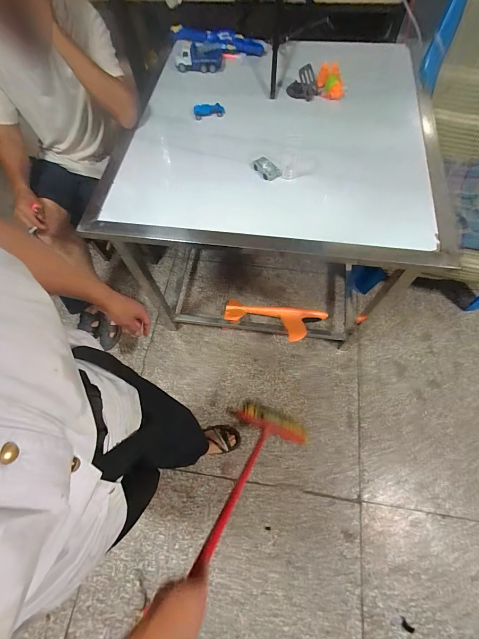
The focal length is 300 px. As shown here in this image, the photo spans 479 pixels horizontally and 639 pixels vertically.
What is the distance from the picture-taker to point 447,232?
1024mm

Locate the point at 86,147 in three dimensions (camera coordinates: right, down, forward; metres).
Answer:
(-0.522, -0.585, 1.008)

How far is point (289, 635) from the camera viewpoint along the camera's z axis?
0.902 meters

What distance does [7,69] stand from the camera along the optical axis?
87.6 cm

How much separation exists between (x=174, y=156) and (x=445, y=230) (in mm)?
929

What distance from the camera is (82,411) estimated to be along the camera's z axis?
248 millimetres

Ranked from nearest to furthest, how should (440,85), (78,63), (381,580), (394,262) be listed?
1. (394,262)
2. (78,63)
3. (381,580)
4. (440,85)

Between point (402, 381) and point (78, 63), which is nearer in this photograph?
point (78, 63)

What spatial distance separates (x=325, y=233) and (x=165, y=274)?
0.806 meters

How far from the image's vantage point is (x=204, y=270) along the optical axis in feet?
4.912

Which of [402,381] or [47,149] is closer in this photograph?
[47,149]

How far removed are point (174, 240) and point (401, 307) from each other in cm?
111.1

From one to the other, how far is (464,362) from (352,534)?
81.3cm

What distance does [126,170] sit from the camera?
932 millimetres

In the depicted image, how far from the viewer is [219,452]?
1.087m

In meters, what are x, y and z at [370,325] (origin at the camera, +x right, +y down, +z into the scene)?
(0.574, 0.027, 1.298)

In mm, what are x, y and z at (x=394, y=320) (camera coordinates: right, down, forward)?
(691, 4, 1316)

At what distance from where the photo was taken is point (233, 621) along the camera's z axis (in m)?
0.920

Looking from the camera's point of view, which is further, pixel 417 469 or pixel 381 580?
pixel 417 469

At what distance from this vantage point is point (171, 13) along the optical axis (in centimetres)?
108.5

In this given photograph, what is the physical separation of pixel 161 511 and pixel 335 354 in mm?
894

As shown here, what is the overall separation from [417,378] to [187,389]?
952 millimetres

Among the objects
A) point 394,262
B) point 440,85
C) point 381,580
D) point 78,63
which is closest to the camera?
point 394,262
